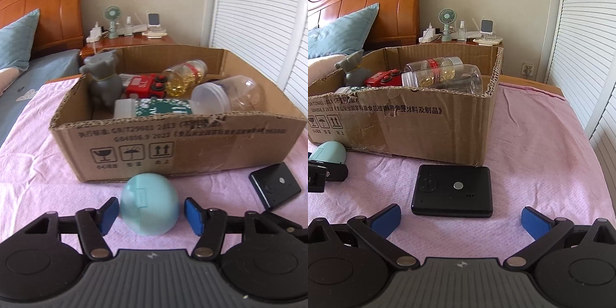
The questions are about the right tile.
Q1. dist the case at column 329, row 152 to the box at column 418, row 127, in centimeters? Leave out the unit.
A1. 10.9

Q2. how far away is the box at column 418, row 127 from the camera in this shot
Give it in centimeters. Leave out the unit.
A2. 15.5

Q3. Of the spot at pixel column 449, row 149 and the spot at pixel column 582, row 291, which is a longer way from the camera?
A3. spot at pixel column 449, row 149

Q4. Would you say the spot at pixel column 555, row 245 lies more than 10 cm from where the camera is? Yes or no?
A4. No.

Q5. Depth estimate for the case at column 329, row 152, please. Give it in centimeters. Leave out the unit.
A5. 16.6

